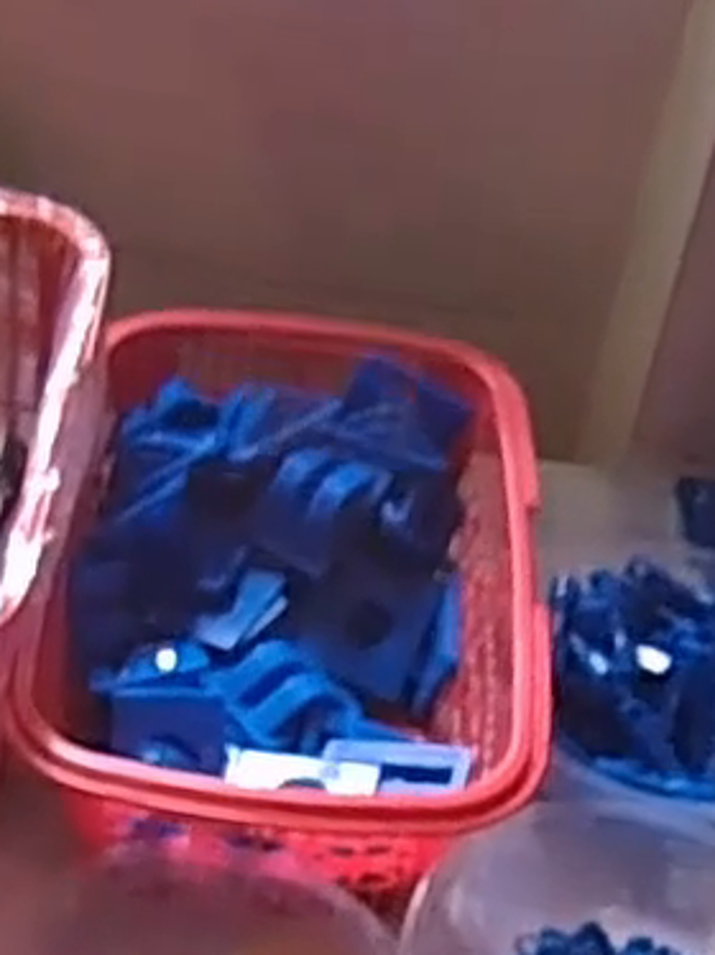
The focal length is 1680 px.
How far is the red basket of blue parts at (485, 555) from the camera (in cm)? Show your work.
Endpoints: (360, 322), (360, 898)
Physical size ≈ 17.8 cm
Size in the image = 898 - 322 = 576 px
Distance = focal length × physical size / size in the image = 1680 × 17.8 / 576 = 51.9 cm
